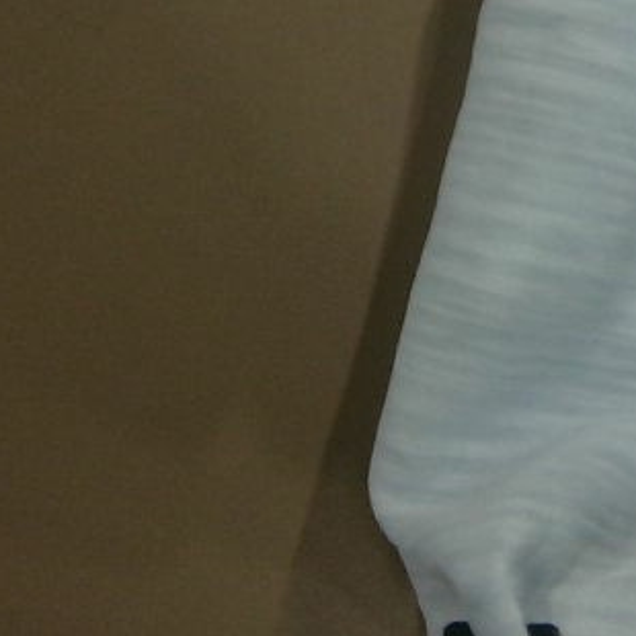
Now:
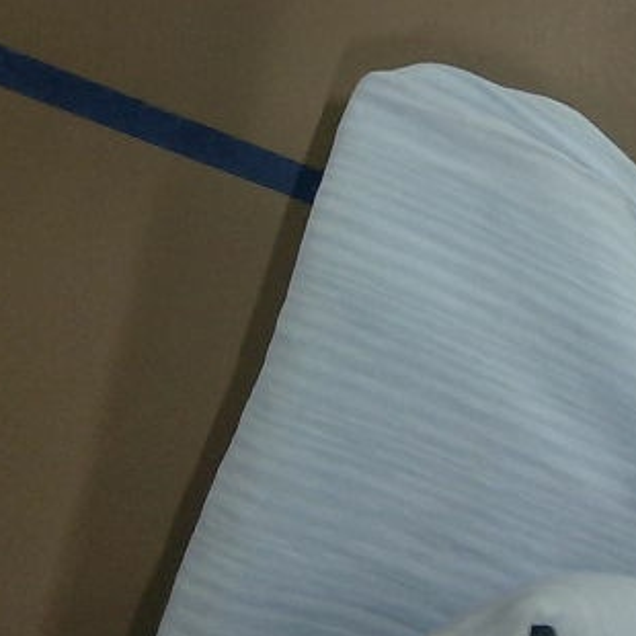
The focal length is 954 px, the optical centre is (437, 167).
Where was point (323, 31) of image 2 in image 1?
out of view
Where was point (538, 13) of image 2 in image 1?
out of view
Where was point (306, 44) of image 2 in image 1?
out of view
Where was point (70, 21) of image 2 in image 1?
out of view
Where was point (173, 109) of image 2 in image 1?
out of view
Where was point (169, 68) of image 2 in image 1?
out of view
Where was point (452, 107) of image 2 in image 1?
out of view
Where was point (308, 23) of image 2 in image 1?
out of view
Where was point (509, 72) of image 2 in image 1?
out of view
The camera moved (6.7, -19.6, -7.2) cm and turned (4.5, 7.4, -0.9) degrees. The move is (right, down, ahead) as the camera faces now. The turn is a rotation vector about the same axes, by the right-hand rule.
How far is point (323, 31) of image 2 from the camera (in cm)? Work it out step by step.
Same point in image 1: out of view, so can't triangulate
Depth ≈ 27.3 cm
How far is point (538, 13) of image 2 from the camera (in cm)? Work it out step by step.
Same point in image 1: out of view, so can't triangulate
Depth ≈ 29.2 cm
